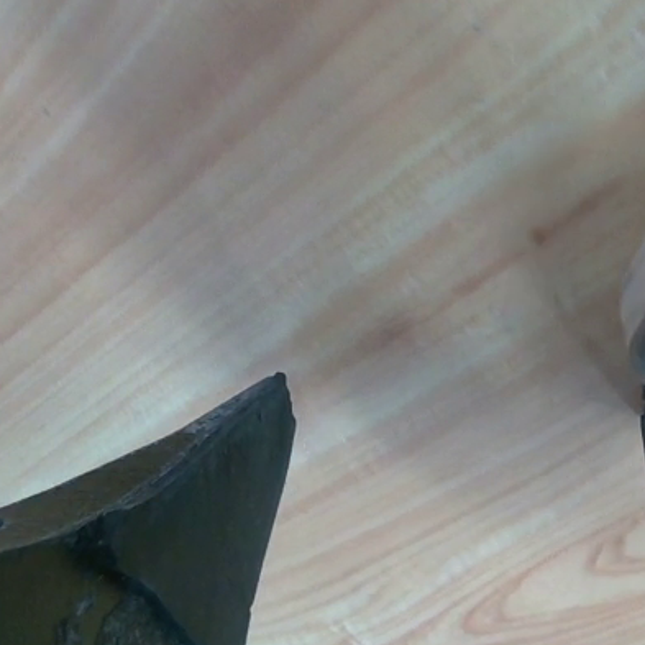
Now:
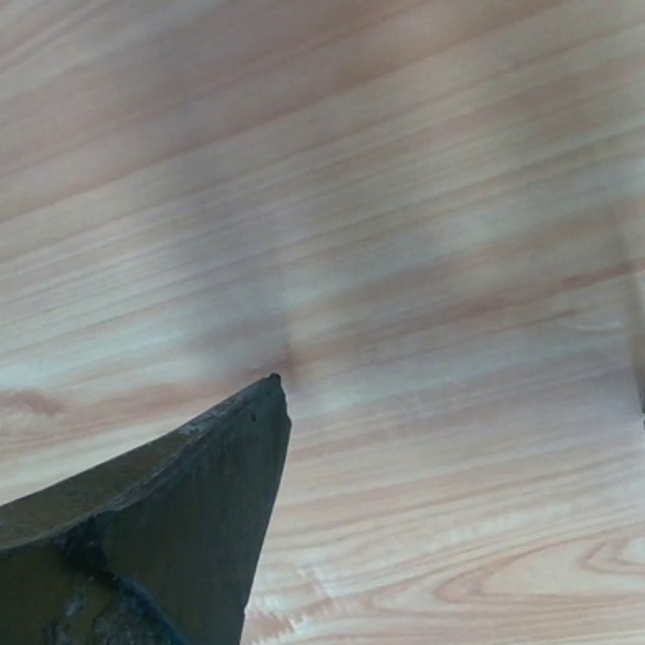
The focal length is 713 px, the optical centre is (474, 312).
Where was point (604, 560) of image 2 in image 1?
[611, 561]
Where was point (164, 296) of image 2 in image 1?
[130, 390]
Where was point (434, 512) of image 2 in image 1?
[429, 544]
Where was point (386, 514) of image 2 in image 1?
[388, 555]
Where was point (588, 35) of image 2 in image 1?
[381, 66]
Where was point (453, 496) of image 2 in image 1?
[440, 524]
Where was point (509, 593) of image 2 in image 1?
[533, 614]
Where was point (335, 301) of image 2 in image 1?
[266, 360]
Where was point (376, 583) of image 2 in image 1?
[406, 627]
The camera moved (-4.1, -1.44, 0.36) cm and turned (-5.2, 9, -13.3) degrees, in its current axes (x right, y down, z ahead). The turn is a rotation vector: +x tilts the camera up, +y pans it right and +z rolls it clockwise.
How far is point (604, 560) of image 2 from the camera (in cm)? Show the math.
In image 1: (611, 561)
Lens distortion: small
Without the rotation = (611, 561) rotated by (5.2, -9, 13.3) degrees = (445, 499)
Parallax in x = 445 − 604 = -159 px
Pixels from centre = 445 − 474 = -29 px
Depth = (focal length × move right − pixels from centre × move ahead) ÷ parallax = (713 × (-4.1) − (-29) × 0.36) ÷ (-159) = (-2923.3 − (-10.44)) ÷ (-159) = -2912.86 ÷ (-159) = 18.3 cm
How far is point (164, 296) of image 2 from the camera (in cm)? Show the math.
In image 1: (130, 390)
Lens distortion: small
Without the rotation = (130, 390) rotated by (5.2, -9, 13.3) degrees = (-22, 227)
Parallax in x = -22 − 164 = -186 px
Pixels from centre = -22 − 474 = -496 px
Depth = (focal length × move right − pixels from centre × move ahead) ÷ parallax = (713 × (-4.1) − (-496) × 0.36) ÷ (-186) = (-2923.3 − (-178.56)) ÷ (-186) = -2744.74 ÷ (-186) = 14.8 cm
